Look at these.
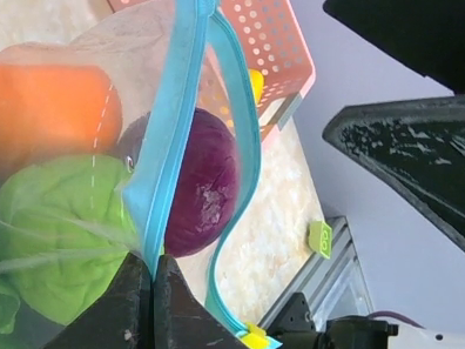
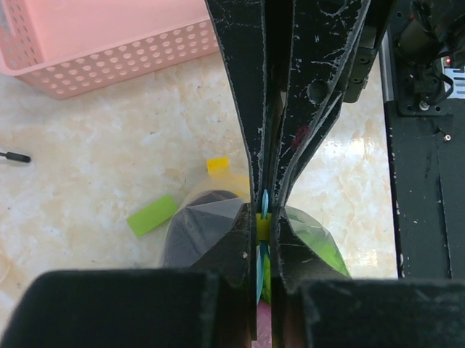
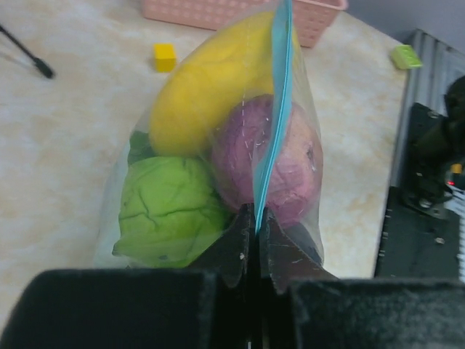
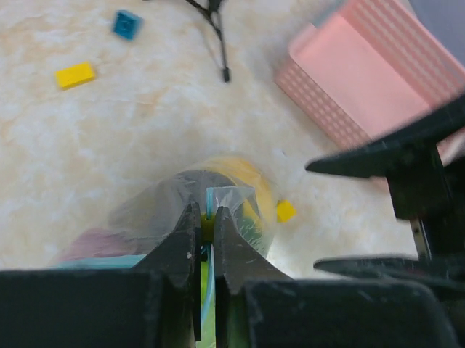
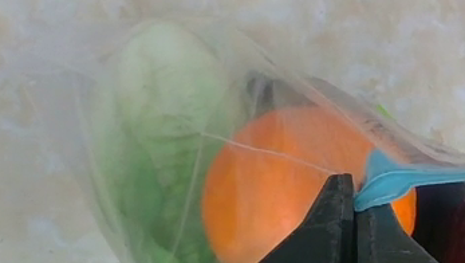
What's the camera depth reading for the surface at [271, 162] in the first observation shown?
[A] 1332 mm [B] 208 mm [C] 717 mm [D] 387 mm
[C] 717 mm
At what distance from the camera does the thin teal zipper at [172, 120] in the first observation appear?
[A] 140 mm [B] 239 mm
[A] 140 mm
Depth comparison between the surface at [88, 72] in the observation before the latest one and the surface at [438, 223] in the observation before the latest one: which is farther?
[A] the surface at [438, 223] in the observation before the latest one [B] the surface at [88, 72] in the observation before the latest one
[B] the surface at [88, 72] in the observation before the latest one
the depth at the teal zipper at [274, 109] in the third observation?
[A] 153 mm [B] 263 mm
[A] 153 mm
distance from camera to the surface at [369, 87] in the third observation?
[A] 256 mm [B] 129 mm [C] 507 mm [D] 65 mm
[C] 507 mm
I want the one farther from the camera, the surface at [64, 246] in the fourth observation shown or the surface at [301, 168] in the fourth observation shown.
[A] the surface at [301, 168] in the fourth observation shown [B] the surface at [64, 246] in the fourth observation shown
[A] the surface at [301, 168] in the fourth observation shown
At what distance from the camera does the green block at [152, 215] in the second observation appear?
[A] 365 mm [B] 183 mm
[A] 365 mm
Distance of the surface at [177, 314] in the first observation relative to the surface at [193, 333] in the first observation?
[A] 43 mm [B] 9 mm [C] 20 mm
[B] 9 mm
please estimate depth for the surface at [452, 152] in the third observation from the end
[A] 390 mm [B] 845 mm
[A] 390 mm
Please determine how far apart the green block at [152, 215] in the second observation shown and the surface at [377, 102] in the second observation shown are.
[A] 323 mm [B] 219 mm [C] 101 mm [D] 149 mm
[A] 323 mm
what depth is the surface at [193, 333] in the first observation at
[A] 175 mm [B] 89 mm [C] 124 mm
[B] 89 mm
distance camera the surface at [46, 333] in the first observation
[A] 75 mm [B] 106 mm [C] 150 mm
[C] 150 mm
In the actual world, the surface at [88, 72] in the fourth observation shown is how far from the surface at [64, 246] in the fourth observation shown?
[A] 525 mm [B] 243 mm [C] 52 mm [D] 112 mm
[B] 243 mm
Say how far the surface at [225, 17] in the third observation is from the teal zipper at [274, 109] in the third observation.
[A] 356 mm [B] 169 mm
[A] 356 mm
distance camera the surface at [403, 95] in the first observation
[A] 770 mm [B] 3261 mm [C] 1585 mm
[A] 770 mm
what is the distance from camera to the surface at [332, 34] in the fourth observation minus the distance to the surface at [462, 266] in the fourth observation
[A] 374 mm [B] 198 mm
[A] 374 mm
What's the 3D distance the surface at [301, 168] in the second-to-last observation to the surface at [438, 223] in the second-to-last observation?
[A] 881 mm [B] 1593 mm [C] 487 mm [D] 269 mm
[D] 269 mm
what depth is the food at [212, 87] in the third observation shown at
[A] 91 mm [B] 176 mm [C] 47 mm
[B] 176 mm
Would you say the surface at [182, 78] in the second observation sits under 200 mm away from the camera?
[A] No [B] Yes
[A] No
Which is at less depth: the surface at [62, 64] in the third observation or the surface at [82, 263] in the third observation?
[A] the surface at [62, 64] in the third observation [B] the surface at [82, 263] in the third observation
[B] the surface at [82, 263] in the third observation
